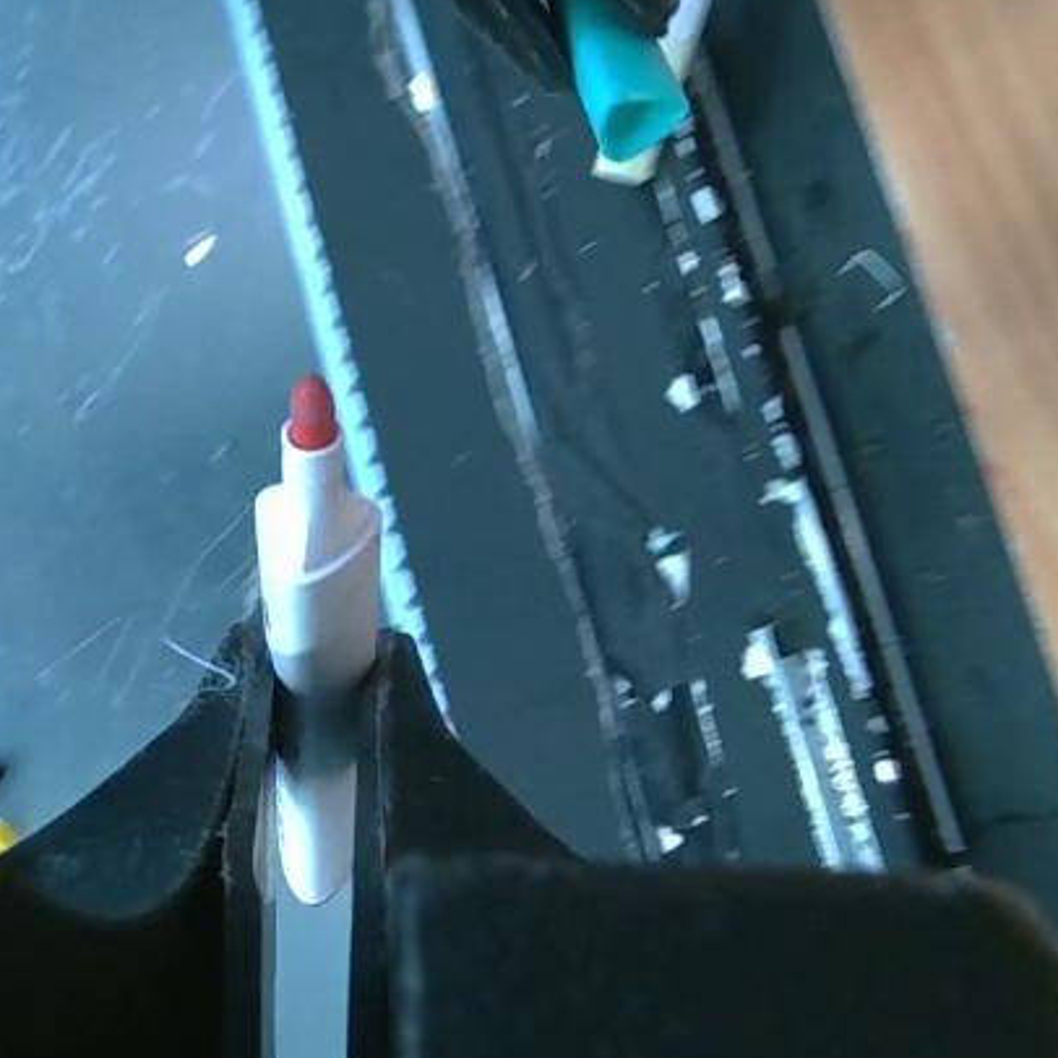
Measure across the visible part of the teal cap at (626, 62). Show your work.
Real size ≈ 1.2 cm
Opposite edges: (575, 77), (665, 52)
Apparent size = √((665 − 575)² + (77 − 52)²) = 93 px
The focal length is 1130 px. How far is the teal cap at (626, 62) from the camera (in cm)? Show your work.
Distance from the camera = focal length × real size / apparent size = 1130 × 1.2 / 93 = 14.6 cm
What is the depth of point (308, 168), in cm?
33.4
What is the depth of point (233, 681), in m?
0.120
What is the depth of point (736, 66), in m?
0.249
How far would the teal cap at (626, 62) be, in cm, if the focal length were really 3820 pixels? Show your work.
Distance from the camera = focal length × real size / apparent size = 3820 × 1.2 / 93 = 49.3 cm
